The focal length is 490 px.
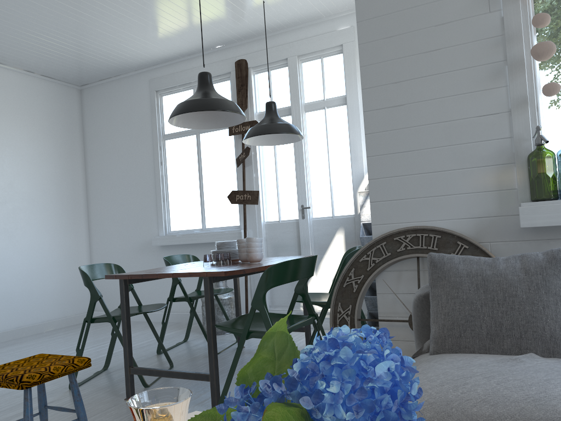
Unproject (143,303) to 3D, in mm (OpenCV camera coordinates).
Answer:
(-2004, 1232, 7122)

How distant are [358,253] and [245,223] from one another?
310 centimetres

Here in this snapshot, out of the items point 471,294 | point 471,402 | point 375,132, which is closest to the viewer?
point 471,402

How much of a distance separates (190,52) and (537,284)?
5627 millimetres

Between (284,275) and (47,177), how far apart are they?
544cm

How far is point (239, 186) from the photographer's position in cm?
635

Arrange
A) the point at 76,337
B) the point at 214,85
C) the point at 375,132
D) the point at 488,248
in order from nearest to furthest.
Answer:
the point at 488,248
the point at 375,132
the point at 76,337
the point at 214,85

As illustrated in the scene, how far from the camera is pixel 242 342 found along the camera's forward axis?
2941 millimetres

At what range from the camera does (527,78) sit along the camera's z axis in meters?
2.75

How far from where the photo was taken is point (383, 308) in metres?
3.12

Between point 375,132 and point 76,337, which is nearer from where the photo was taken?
point 375,132

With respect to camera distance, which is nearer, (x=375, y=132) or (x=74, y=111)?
(x=375, y=132)

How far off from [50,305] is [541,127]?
660cm

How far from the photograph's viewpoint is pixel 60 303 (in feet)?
23.2

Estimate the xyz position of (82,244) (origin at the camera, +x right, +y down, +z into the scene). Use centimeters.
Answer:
(-306, 39, 750)

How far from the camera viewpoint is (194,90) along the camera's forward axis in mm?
6742

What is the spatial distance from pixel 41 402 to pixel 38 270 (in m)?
4.57

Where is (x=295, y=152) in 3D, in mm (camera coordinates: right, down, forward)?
(185, -826, 5971)

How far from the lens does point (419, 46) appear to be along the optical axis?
300 cm

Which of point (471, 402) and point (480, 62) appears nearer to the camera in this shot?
point (471, 402)

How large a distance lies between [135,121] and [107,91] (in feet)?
2.52

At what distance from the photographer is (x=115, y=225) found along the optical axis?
737 cm

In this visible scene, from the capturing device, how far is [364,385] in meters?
0.38
